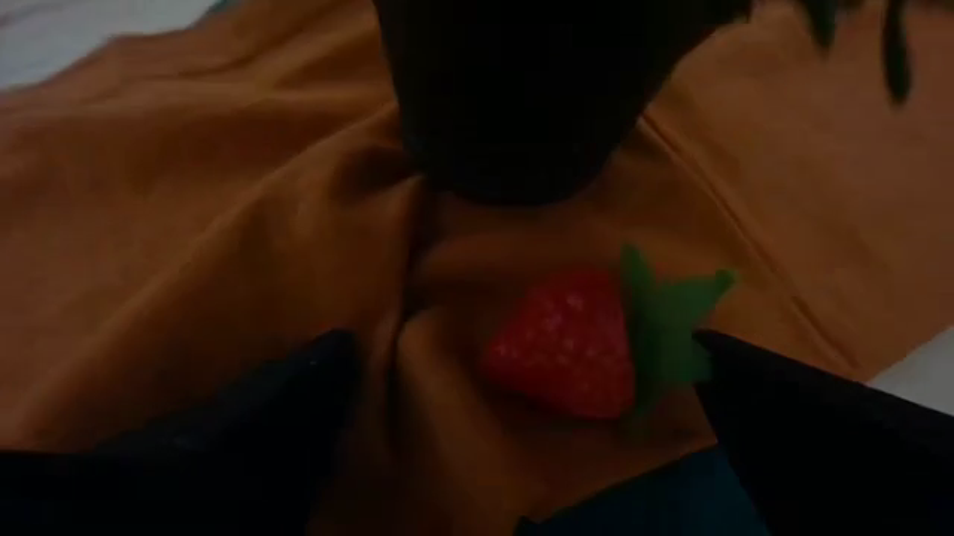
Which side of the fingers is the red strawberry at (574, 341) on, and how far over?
right 0.9 cm

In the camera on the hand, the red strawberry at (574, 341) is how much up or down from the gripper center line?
up 0.8 cm

